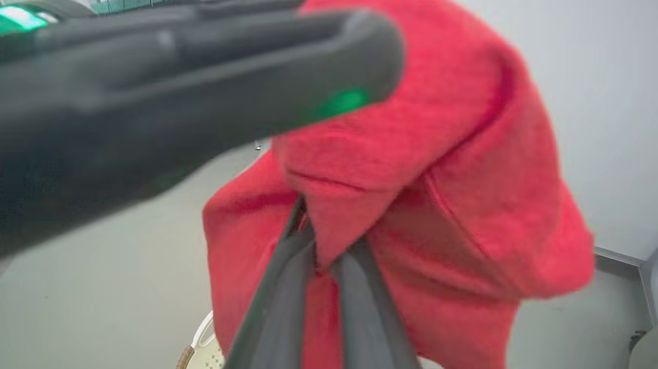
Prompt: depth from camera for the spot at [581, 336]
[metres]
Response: Approximately 0.528m.

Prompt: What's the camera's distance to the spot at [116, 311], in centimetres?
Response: Roughly 61.1cm.

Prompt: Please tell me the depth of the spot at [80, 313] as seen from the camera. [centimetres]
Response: I'd estimate 60.9cm.

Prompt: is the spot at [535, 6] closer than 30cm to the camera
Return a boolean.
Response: False

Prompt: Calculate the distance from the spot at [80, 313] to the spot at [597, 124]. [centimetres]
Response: Estimated: 106.4cm.

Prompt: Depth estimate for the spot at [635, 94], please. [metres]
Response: Estimated at 0.414m.

